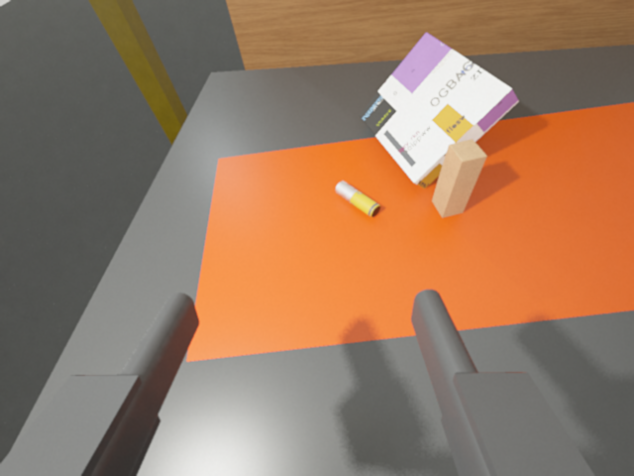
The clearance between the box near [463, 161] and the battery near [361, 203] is 5 centimetres.
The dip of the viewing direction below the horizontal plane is 54 deg.
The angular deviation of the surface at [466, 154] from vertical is 89 deg.
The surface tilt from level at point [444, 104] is 43 deg.
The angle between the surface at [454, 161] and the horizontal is 89 deg.
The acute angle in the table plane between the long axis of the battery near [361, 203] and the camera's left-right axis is 48 deg.
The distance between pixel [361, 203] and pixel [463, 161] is 10 centimetres.
